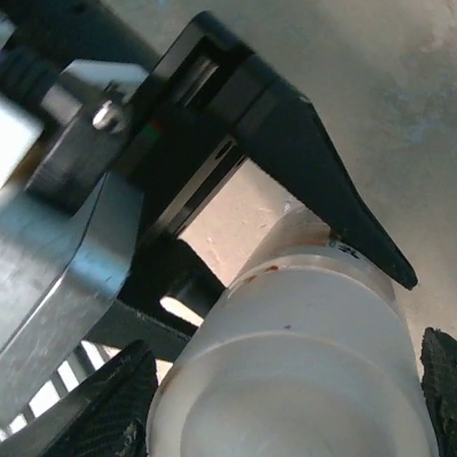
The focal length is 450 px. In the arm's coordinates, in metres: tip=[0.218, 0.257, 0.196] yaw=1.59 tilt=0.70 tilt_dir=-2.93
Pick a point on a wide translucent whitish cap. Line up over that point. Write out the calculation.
Wide translucent whitish cap: pixel (294, 393)
Going straight down, the gripper lands at: (290, 359)
Gap right in the picture ≈ 0.004 m
Gap up in the picture ≈ -0.002 m
Picture right, in the arm's axes = (cos(yaw), sin(yaw)) = (cos(1.59), sin(1.59)) = (-0.019, 1.000)
Picture up, in the arm's axes = (-sin(yaw), cos(yaw)) = (-1.000, -0.019)
Move = gap right × picture right + gap up × picture up = 0.004 × (-0.019, 1.000) + (-0.002) × (-1.000, -0.019) = (0.002, 0.004) m
Goal = tip + move = (0.218, 0.257) + (0.002, 0.004) = (0.220, 0.261) m
Distance to move = √(0.002² + 0.004²) = 0.004 m
Lined up already (within 0.02 m)? 0.004 < 0.02, so yes
